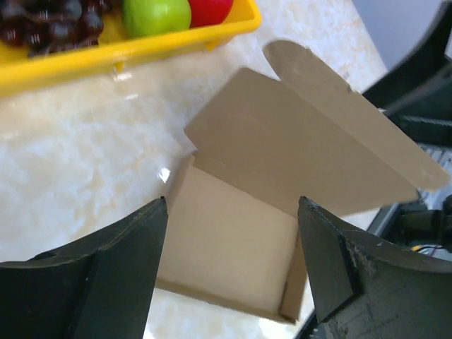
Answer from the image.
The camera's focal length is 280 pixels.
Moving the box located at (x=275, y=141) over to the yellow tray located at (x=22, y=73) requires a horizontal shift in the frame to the left.
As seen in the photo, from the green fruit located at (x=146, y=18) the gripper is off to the right.
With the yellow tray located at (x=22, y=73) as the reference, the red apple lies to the right in the picture.
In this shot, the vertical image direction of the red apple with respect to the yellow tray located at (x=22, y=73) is up.
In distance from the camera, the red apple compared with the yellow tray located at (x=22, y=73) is farther.
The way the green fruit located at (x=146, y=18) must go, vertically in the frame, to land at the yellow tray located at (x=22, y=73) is down.
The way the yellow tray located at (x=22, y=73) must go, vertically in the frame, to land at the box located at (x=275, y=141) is down.
